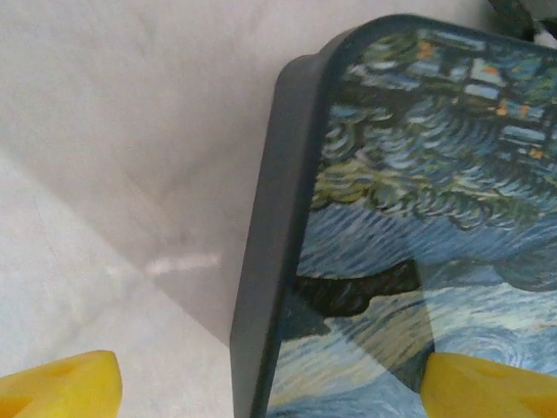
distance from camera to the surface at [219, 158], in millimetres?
143 millimetres
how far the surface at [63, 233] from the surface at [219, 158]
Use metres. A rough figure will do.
0.06 metres
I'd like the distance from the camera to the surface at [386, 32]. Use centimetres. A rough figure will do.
8 centimetres
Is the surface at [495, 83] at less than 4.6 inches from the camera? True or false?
true
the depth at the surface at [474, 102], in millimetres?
81 millimetres
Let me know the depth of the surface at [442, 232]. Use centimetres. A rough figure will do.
9 centimetres
